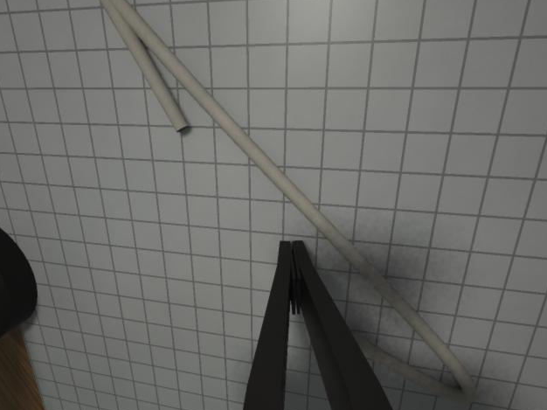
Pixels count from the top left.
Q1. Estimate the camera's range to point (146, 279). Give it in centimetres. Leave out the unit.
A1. 18.0

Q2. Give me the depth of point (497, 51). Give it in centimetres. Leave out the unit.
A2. 11.1

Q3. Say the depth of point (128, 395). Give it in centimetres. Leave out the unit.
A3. 21.5

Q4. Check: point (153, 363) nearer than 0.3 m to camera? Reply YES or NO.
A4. YES

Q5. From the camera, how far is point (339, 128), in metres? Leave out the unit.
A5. 0.131

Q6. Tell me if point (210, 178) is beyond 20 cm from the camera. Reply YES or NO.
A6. NO

